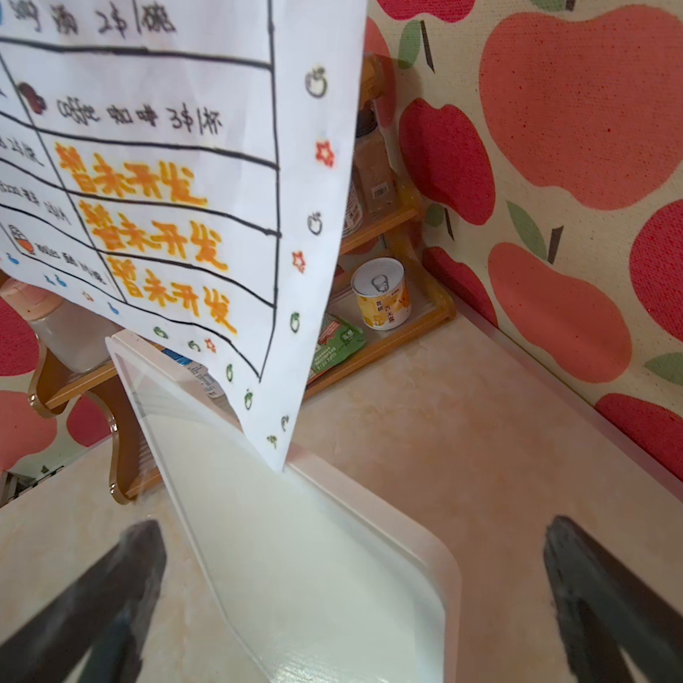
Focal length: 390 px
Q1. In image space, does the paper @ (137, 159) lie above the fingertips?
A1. yes

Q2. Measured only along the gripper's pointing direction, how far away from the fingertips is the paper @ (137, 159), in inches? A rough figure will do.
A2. roughly 2 inches

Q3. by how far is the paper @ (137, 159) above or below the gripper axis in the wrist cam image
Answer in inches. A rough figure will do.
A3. 3 inches up

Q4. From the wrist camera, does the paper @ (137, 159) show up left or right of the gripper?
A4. left

